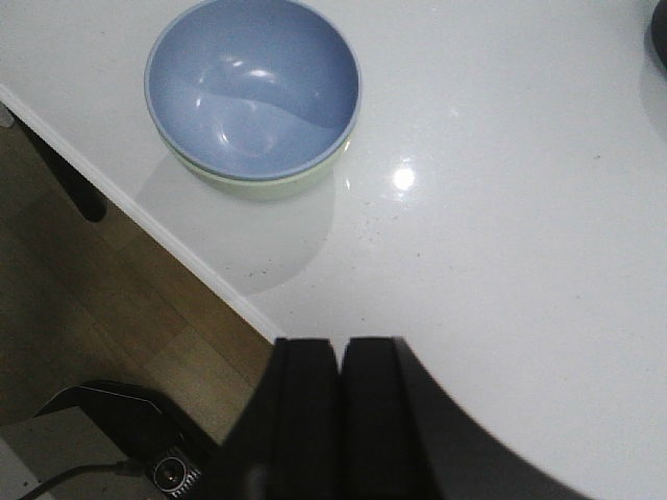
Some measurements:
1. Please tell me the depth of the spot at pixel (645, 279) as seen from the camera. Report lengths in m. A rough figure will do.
0.36 m
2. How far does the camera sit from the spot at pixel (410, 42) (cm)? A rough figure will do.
45 cm
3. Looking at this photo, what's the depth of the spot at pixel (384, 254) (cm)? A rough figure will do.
36 cm
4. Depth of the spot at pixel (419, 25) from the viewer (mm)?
455 mm
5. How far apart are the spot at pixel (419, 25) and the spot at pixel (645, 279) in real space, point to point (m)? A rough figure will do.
0.27 m
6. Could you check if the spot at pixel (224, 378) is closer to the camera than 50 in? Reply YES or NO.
YES
